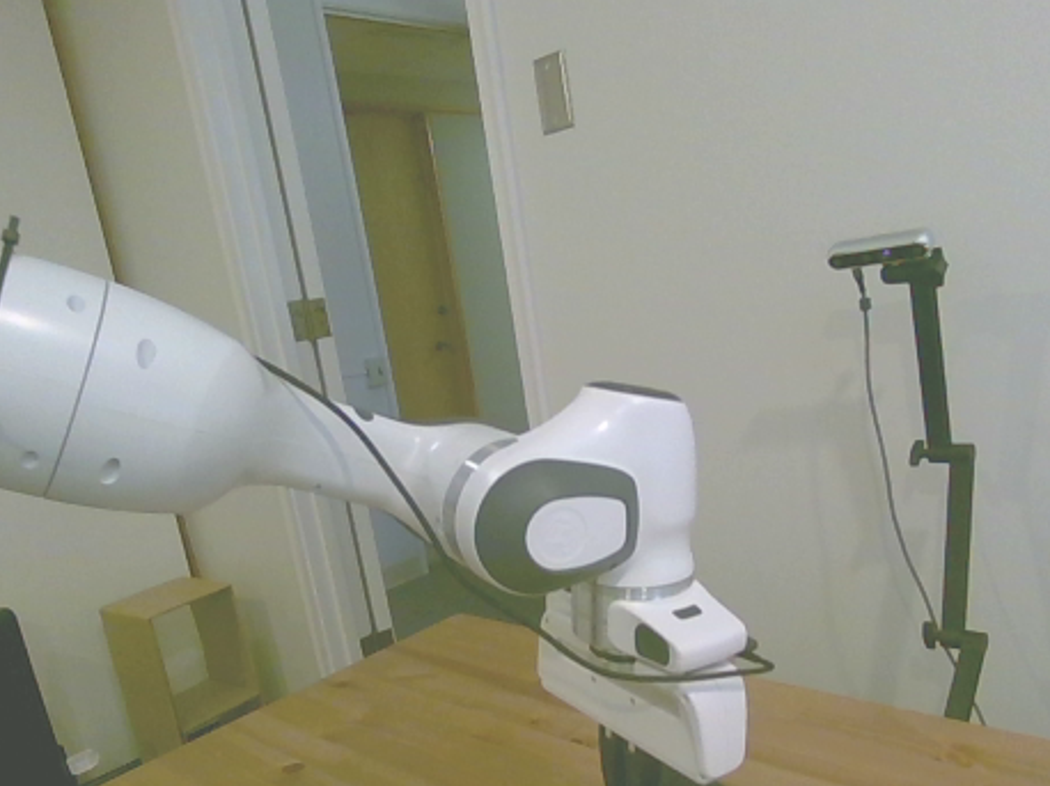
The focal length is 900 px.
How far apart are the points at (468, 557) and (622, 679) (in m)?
0.162
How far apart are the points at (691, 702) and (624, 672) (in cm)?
7.8
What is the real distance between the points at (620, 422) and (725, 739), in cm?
21.5
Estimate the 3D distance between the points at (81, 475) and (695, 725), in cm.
37.4
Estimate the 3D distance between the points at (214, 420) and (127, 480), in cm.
4.6
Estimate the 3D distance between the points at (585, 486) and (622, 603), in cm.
10.1
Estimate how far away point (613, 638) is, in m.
0.603
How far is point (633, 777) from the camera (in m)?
0.658
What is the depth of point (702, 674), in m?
0.581
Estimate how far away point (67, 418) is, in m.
0.416
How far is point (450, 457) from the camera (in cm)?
58.5
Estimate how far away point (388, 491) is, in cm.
60.7
